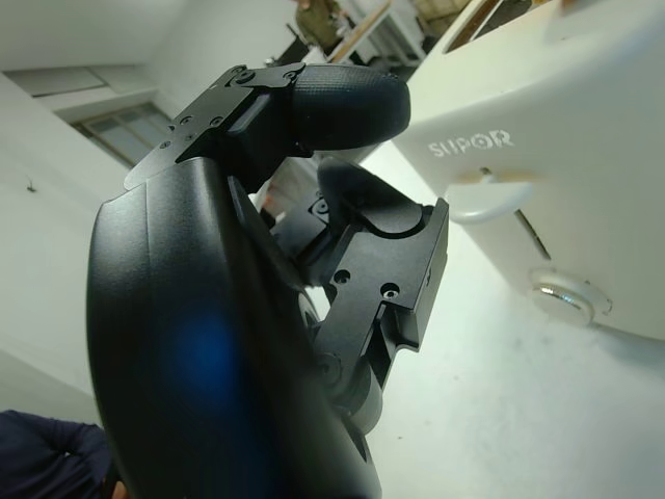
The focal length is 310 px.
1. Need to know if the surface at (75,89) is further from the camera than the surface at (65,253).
Yes
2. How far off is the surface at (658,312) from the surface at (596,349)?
About 1.9 inches, straight-line.
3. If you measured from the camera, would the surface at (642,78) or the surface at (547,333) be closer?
The surface at (642,78) is in front.
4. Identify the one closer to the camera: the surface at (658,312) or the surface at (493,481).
The surface at (658,312) is nearer the lens.
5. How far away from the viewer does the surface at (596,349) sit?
Somewhere near 6.5 inches.
